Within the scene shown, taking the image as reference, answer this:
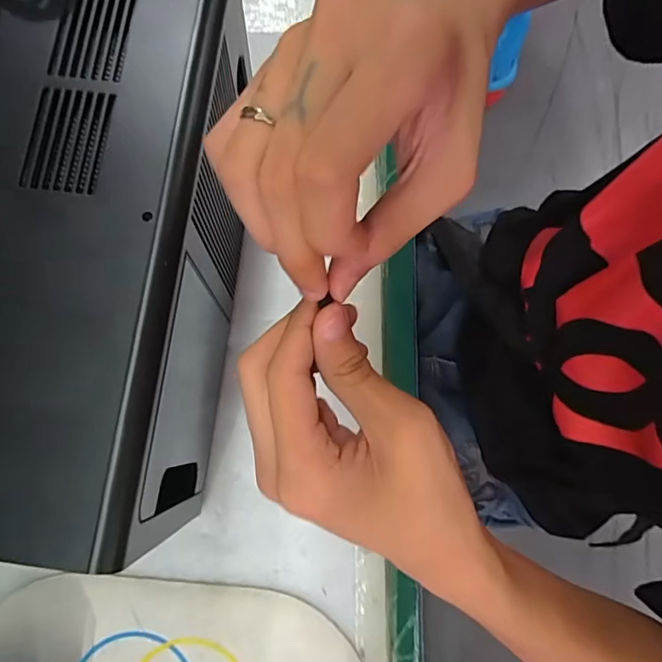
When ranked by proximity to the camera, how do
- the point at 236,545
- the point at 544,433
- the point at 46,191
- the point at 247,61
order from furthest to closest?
the point at 544,433 > the point at 236,545 > the point at 247,61 > the point at 46,191

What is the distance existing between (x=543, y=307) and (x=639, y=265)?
0.295ft

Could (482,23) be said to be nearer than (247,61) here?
Yes

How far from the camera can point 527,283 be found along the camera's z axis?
396 millimetres

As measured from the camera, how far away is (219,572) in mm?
382

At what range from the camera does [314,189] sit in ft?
0.447

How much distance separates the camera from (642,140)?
1.317 meters

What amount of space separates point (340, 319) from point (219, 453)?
26.3 centimetres

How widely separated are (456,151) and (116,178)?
17.0 centimetres

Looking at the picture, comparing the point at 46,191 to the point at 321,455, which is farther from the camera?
the point at 46,191

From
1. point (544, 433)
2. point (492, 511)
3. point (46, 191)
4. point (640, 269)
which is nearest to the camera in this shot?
point (46, 191)

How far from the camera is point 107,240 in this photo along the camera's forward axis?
0.240m

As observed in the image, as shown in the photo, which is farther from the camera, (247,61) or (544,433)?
(544,433)

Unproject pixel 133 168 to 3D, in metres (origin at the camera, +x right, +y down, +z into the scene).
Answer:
(-0.104, -0.084, 0.247)

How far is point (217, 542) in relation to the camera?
389mm

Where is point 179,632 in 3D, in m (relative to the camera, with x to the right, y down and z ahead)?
(-0.120, 0.238, 0.367)

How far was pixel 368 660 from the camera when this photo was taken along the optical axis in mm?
374

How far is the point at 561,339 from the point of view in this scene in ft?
1.187

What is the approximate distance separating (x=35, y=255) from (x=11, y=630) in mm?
310

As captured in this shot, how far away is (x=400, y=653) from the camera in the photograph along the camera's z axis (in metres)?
0.384

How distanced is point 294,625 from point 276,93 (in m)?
0.379

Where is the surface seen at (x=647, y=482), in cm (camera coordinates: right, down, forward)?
(19.9, 9.6, 32.1)

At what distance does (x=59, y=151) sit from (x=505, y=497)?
0.499 metres
